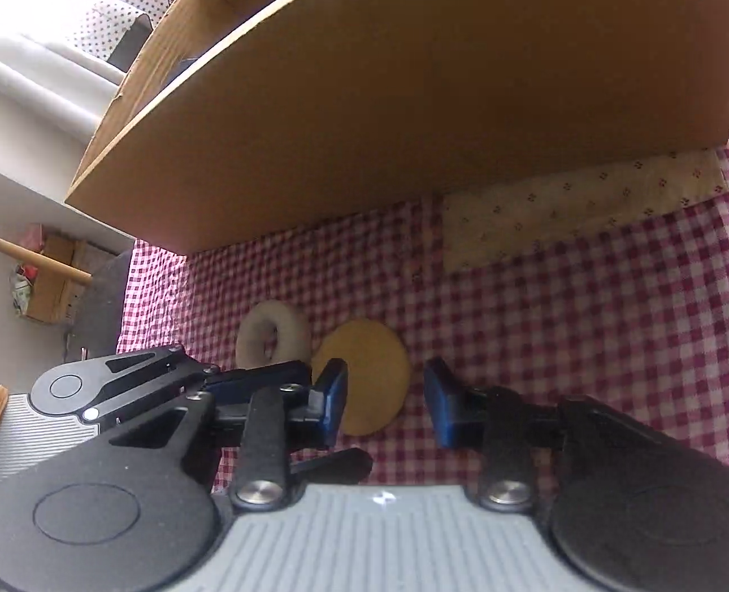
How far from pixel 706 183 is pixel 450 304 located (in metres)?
0.132

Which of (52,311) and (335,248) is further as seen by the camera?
(52,311)

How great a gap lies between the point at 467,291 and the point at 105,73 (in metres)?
1.420

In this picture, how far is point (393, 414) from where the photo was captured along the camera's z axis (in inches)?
7.58

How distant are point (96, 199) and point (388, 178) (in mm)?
205

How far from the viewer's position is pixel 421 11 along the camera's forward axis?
4.06 inches

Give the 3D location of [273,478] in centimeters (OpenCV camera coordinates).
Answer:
(-1.5, 3.0, 6.4)

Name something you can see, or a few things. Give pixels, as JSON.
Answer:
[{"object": "white ring", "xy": [274, 334]}]

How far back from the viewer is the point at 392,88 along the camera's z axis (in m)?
0.139

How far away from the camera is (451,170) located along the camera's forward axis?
18.7 centimetres

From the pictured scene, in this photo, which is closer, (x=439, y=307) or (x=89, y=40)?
(x=439, y=307)

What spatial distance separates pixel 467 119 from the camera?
15.0 centimetres

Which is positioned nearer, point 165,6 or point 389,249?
point 389,249

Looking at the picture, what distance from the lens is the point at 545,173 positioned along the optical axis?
7.03 inches

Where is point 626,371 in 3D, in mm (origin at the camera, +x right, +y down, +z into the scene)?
(100, 31, 138)

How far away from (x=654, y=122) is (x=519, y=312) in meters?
0.099

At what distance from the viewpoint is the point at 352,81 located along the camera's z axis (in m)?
0.137

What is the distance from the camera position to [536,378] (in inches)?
6.30
